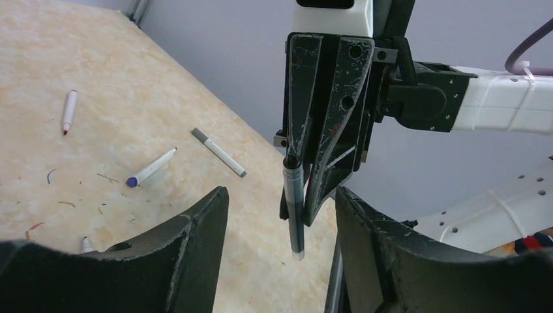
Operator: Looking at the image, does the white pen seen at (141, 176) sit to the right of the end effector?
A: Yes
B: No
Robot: B
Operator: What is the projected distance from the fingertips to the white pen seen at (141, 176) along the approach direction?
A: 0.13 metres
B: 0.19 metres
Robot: A
